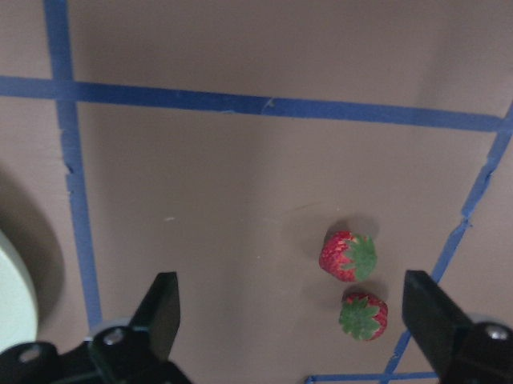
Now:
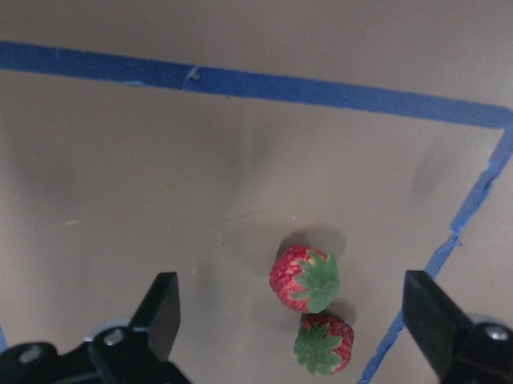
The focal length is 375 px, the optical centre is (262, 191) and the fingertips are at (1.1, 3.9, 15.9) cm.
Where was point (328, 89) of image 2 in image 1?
[364, 109]
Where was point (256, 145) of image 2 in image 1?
[312, 153]
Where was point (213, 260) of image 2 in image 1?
[274, 246]
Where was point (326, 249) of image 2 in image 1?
[364, 232]
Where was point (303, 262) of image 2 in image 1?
[348, 241]
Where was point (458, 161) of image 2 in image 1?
[463, 158]
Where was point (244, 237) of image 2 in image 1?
[300, 226]
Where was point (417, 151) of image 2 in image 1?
[431, 152]
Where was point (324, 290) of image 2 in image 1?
[366, 261]
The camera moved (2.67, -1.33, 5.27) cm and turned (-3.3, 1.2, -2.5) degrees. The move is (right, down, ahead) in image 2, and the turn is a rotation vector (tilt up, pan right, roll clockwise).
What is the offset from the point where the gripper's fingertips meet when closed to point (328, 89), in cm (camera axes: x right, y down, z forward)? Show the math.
Same point in image 1: (364, 109)
Lens distortion: small
Corrected for the turn = (364, 109) rotated by (3.3, -1.2, 2.5) degrees = (361, 91)
Disparity in x = 361 - 328 = 33 px
Pixels from centre = 361 - 262 = 99 px
Depth = (focal length * move right - pixels from centre * move ahead) / disparity = (375 * 2.67 - 99 * 5.27) / 33 = (1001.25 - 521.73) / 33 = 479.52 / 33 = 14.5 cm
Right of the camera = (x - centre x) * depth / focal length = (328 - 262) * 14.5 / 375 = 2.6 cm
Down from the camera = (y - centre y) * depth / focal length = (89 - 191) * 14.5 / 375 = -3.9 cm
From the fingertips = (right, down, depth) - fingertips = (2.6, -3.9, 14.5) - (1.1, 3.9, 15.9) = (1.5, -7.8, -1.4) cm
Between the fingers? no
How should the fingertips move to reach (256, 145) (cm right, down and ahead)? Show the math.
Same point in image 1: (312, 153)
Lens distortion: small
Corrected for the turn = (312, 153) rotated by (3.3, -1.2, 2.5) degrees = (306, 133)
Disparity in x = 306 - 256 = 50 px
Pixels from centre = 306 - 262 = 44 px
Depth = (focal length * move right - pixels from centre * move ahead) / disparity = (375 * 2.67 - 44 * 5.27) / 50 = (1001.25 - 231.88) / 50 = 769.37 / 50 = 15.4 cm
Right of the camera = (x - centre x) * depth / focal length = (256 - 262) * 15.4 / 375 = -0.2 cm
Down from the camera = (y - centre y) * depth / focal length = (145 - 191) * 15.4 / 375 = -1.9 cm
From the fingertips = (right, down, depth) - fingertips = (-0.2, -1.9, 15.4) - (1.1, 3.9, 15.9) = (-1.3, -5.8, -0.5) cm
Between the fingers? no
